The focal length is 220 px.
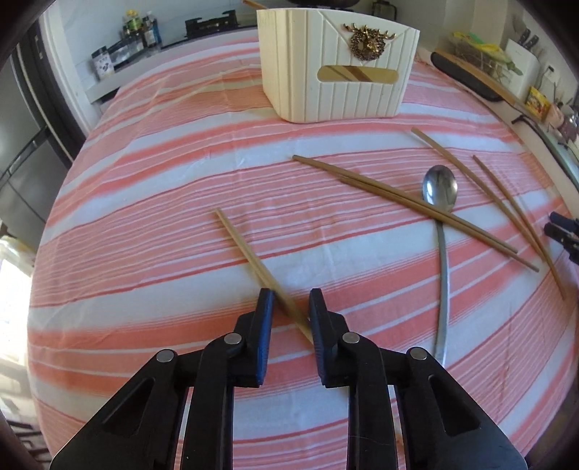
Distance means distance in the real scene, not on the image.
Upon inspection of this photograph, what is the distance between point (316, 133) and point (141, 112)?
0.292m

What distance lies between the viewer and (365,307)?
12.1cm

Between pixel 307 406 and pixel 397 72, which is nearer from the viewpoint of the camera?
pixel 307 406

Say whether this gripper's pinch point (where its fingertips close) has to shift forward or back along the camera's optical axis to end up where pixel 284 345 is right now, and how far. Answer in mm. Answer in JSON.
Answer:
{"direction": "back", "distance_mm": 18}

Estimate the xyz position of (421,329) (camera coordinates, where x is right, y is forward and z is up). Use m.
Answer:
(0.082, 0.112, -0.056)

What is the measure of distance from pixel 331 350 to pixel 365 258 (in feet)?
0.253

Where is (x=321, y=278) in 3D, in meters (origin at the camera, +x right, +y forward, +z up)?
(0.020, 0.131, -0.023)

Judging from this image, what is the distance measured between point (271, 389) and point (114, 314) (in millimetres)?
119

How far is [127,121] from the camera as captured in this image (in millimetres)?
252

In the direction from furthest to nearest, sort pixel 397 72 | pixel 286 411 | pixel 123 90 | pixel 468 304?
pixel 123 90 → pixel 397 72 → pixel 468 304 → pixel 286 411

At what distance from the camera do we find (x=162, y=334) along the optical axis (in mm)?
114

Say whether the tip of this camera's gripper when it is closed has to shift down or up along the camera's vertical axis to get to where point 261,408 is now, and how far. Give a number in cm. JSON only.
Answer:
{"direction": "down", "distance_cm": 5.6}

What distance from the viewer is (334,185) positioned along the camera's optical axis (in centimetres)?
16.7

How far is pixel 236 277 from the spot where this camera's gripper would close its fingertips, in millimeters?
33

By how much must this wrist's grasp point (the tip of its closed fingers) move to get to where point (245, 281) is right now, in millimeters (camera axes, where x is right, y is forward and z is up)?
(-25, 0, 10)

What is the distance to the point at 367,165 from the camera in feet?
0.584

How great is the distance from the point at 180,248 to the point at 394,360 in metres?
0.141

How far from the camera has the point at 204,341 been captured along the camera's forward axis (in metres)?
0.113

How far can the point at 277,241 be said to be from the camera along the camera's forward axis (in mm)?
144

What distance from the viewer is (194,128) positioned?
0.692ft

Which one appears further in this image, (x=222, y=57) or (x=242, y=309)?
(x=222, y=57)

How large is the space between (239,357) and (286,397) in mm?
51

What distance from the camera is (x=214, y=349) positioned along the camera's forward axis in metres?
0.070

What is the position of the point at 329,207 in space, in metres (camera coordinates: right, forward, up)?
(0.029, 0.156, 0.022)

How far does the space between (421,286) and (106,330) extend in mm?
220

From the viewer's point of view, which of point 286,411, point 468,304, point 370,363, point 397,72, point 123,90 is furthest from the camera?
point 123,90
